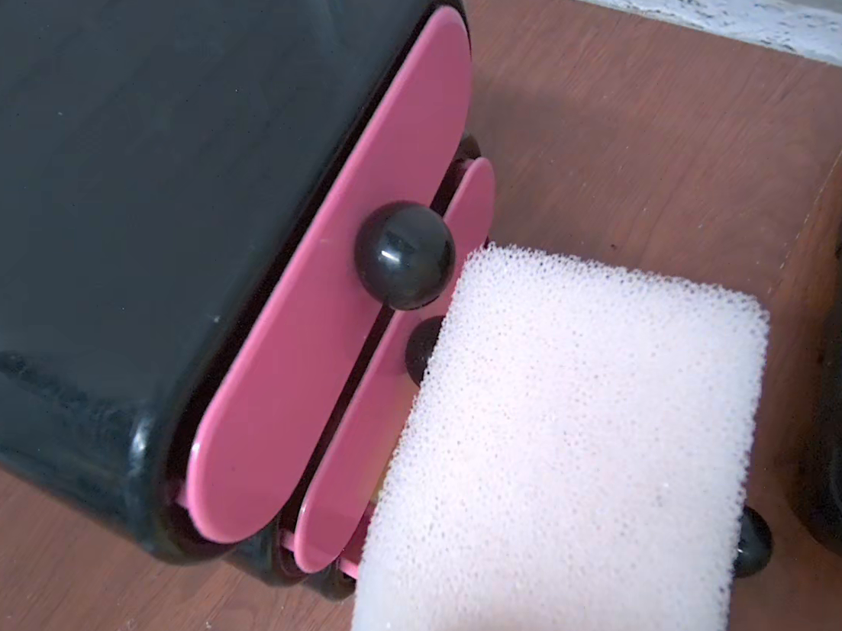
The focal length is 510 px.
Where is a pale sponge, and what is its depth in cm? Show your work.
Position in the image: (552, 539)
Edge pixels: (374, 517), (729, 588)
Size in pixels = sqrt((729 - 374)^2 + (588 - 517)^2) = 362 px
True size: about 7.6 cm
Distance from the camera = focal length * true size / size in pixels = 510 * 7.6 / 362 = 10.7 cm
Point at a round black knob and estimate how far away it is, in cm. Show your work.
Position in the image: (404, 241)
Edge pixels: (357, 267), (453, 245)
Size in pixels = sqrt((453 - 357)^2 + (267 - 245)^2) = 98 px
True size: about 2.9 cm
Distance from the camera = focal length * true size / size in pixels = 510 * 2.9 / 98 = 15.1 cm
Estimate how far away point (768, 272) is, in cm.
30.7
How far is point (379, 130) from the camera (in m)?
0.149
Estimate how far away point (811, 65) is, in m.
0.373
